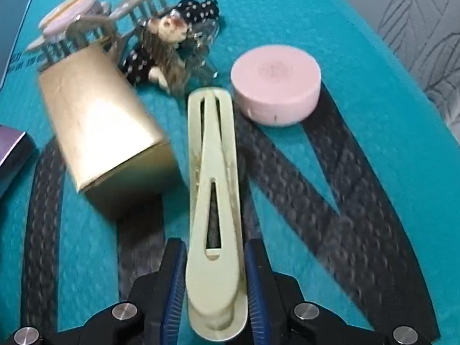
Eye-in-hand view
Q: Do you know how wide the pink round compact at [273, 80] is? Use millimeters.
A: 47 millimeters
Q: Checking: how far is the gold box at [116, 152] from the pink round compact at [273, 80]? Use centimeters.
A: 9.0 centimeters
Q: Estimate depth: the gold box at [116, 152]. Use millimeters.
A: 133 millimeters
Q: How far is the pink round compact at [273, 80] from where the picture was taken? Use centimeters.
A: 16.9 centimeters
